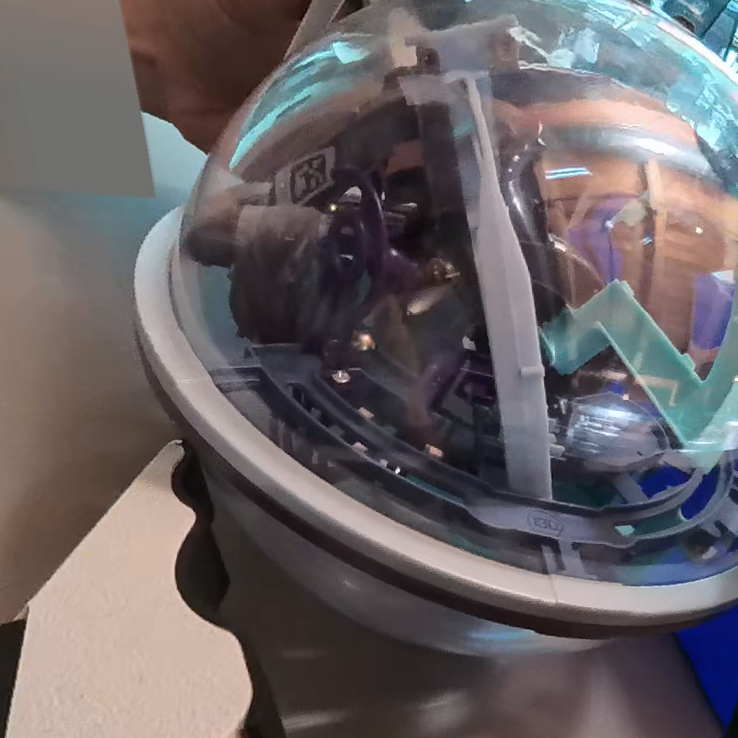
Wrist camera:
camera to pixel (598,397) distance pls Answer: 9.2 cm
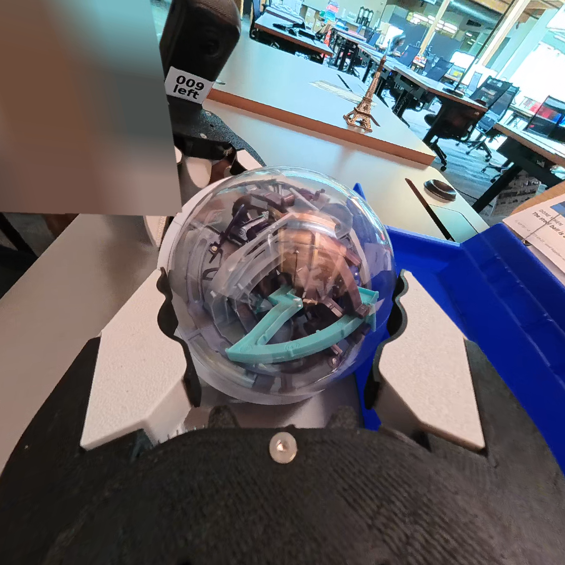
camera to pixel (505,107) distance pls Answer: 345.0 cm
